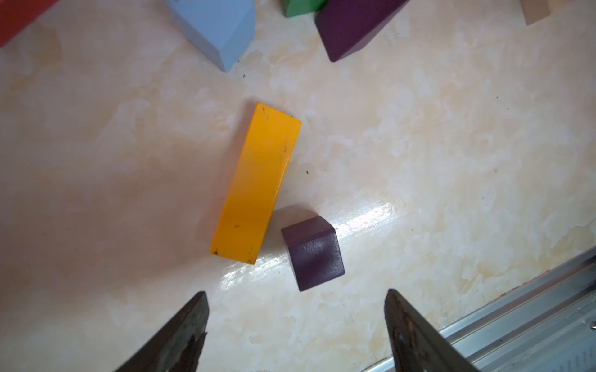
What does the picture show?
Several colored blocks lie on a shiny beige marbled surface, with two dark gripper fingers at the bottom edge.
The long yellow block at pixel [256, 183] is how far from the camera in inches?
5.0 in
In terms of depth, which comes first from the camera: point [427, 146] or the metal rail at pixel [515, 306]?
Point [427, 146]
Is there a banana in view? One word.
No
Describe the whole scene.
A glossy beige marbled surface holds a long yellow-orange block beside a small dark purple one. More blocks in red, light blue, green, purple and tan are partly visible along the top edge. Two dark gripper fingers reach in from the bottom, and a silvery metal rail crosses the lower right corner.
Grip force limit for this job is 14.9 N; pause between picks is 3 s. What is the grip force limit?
14.9 N
